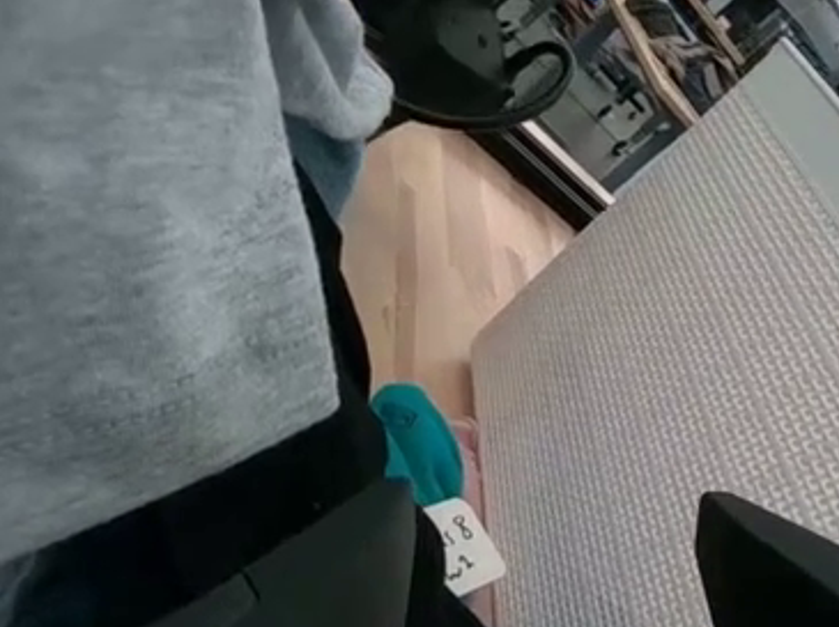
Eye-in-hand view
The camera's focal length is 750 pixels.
(1) In which direction, right or left, would the black garment near x=127, y=568 travel across the frame if it were taken away from the middle?
Solution: left
(2) Suppose the picture is rotated 270 degrees clockwise. Is the black garment near x=127, y=568 then in the top or bottom half?
Solution: bottom
